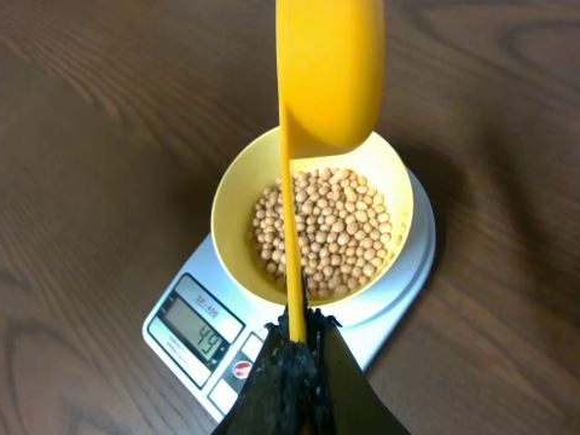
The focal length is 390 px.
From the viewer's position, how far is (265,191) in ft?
0.887

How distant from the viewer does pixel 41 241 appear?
0.387 meters

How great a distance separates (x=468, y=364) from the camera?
0.244 meters

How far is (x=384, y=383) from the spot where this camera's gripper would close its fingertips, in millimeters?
184

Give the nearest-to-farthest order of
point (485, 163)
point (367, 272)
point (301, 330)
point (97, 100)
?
1. point (301, 330)
2. point (367, 272)
3. point (485, 163)
4. point (97, 100)

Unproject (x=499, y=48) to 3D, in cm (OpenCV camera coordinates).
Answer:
(17.5, -14.1, 32.3)

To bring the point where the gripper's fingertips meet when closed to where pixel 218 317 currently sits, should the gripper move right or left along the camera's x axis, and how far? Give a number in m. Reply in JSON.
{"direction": "left", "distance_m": 0.051}

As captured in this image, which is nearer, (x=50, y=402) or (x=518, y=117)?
(x=518, y=117)

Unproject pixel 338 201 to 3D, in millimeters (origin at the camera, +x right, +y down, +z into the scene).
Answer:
(32, -11, 258)

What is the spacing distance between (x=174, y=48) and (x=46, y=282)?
28.1 centimetres

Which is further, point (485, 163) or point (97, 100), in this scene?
point (97, 100)

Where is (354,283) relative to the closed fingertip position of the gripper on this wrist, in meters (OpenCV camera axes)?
(0.039, 0.006, 0.143)

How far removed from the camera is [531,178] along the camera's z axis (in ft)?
0.904

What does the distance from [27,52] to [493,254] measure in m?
0.616

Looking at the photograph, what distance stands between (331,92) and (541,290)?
22.1 centimetres

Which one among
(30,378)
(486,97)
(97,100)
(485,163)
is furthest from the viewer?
(97,100)

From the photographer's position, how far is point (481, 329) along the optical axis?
24.9 cm

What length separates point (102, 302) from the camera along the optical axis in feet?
1.114

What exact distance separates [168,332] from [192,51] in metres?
0.306

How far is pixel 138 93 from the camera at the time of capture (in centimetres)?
43.2

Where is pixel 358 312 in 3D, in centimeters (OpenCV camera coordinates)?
(4.2, 5.8, 24.0)

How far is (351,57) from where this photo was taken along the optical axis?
0.101 metres

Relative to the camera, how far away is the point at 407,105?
0.327 m

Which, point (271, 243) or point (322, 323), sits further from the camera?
point (271, 243)

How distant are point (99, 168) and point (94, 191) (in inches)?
1.05

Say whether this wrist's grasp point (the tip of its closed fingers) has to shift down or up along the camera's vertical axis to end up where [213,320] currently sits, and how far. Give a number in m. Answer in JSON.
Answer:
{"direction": "down", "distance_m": 0.040}
